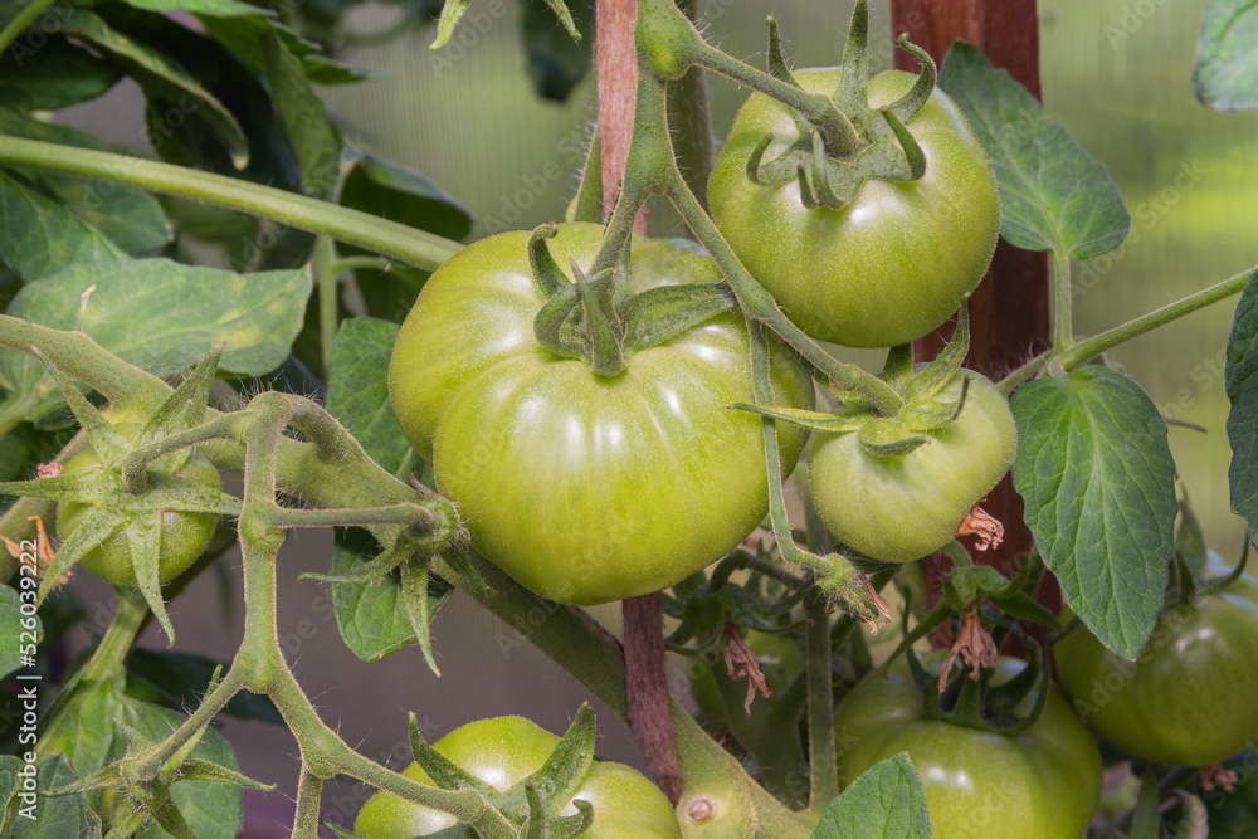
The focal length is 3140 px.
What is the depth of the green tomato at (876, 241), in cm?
57.6
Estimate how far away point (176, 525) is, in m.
0.596
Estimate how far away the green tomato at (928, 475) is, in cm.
57.4
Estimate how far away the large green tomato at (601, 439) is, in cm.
57.8
